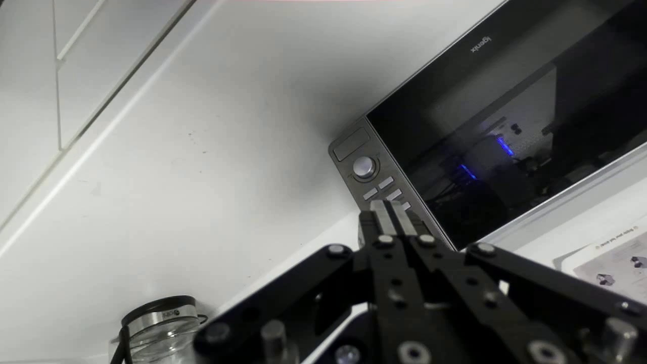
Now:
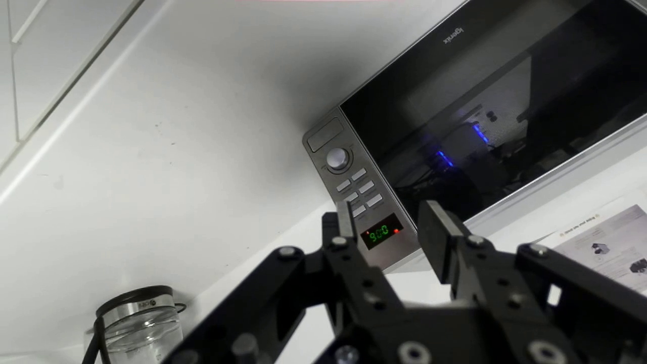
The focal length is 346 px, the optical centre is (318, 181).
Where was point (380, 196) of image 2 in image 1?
[408, 204]
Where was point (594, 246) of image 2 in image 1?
[634, 260]
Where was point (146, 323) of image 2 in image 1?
[169, 334]
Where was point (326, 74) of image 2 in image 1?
[353, 84]
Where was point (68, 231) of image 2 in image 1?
[102, 238]
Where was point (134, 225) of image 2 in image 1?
[163, 233]
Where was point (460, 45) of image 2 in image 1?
[488, 53]
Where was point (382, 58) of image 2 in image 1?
[408, 68]
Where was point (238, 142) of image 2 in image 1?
[266, 151]
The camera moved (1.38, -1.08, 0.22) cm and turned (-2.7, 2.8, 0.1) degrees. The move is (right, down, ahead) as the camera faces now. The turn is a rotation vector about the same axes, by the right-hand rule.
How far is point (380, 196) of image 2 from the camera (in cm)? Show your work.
In image 1: (408, 204)
Lens distortion: small
With the camera's turn undone = (408, 204) rotated by (2.7, -2.8, -0.1) degrees = (390, 187)
Shift in x = 390 - 380 = 10 px
Pixels from centre = 390 - 318 = 72 px
Depth = (focal length · move right - pixels from centre · move ahead) / shift = (346 · 1.38 - 72 · 0.22) / 10 = (477.48 - 15.84) / 10 = 461.64 / 10 = 46.2 cm
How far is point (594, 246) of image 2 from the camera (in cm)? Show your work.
In image 1: (634, 260)
Lens distortion: small
With the camera's turn undone = (634, 260) rotated by (2.7, -2.8, -0.1) degrees = (602, 240)
Shift in x = 602 - 594 = 8 px, too small to triangulate
Depth ≈ 63.1 cm
